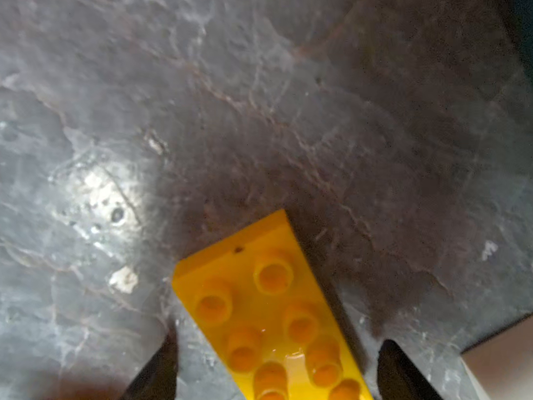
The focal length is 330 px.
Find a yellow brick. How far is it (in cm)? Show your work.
Location: (247, 290)
Opposite edges: (223, 363), (330, 311)
Size in pixels = sqrt((330 - 223)**2 + (363 - 311)**2) = 119 px
Physical size ~ 3.0 cm
Depth = focal length * physical size / size in pixels = 330 * 3.0 / 119 = 8.3 cm
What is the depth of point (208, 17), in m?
0.071
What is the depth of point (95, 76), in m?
0.072
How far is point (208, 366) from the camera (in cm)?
10.0
